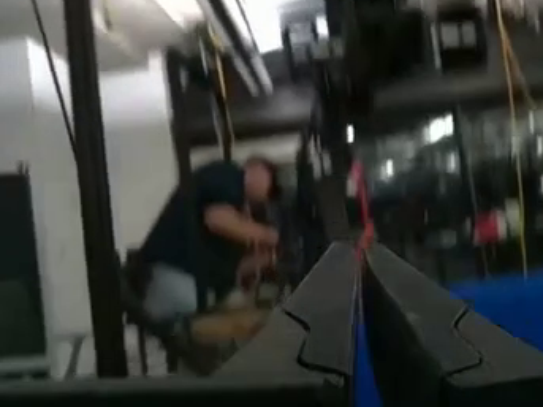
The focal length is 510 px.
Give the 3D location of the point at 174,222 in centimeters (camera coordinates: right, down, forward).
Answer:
(-39.0, 7.5, 218.3)

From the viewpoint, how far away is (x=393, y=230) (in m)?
4.936

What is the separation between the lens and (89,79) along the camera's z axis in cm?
78.4

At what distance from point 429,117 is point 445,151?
36.6 centimetres

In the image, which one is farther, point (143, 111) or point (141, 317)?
point (143, 111)

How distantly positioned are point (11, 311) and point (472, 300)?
2760mm

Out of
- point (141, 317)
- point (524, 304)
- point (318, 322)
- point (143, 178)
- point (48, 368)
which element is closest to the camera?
point (318, 322)

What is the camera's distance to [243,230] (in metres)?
2.157

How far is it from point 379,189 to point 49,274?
293.8 centimetres

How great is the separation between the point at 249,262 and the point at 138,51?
2.368 metres

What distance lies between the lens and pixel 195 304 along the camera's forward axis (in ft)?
6.898

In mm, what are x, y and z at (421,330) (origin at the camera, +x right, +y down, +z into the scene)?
(20, 17, 69)

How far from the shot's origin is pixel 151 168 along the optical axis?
3.875m

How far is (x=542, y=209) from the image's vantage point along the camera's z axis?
459.0cm

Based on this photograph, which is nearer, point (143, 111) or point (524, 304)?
point (524, 304)

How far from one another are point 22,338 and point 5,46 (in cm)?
232.4

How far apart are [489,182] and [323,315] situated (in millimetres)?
5105

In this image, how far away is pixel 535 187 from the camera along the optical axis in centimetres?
461.6

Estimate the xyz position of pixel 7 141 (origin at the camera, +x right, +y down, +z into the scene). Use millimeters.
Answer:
(-1899, -452, 3899)

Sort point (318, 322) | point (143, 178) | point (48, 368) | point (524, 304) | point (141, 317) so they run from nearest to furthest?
point (318, 322) < point (524, 304) < point (141, 317) < point (48, 368) < point (143, 178)

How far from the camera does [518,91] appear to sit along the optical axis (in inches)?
185.01

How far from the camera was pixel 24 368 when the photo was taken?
2.502m

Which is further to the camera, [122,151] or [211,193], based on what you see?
[122,151]
